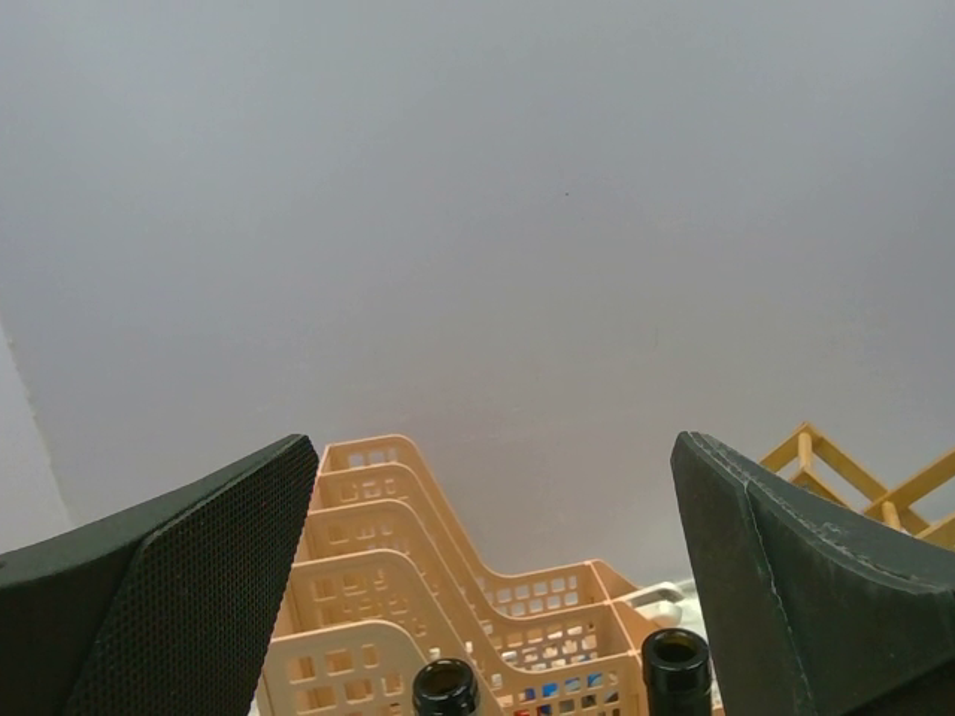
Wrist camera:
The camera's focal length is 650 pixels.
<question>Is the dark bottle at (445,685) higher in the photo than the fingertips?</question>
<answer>no</answer>
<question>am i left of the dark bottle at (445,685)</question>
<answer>no</answer>
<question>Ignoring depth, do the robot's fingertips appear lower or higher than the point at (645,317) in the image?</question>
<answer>lower</answer>
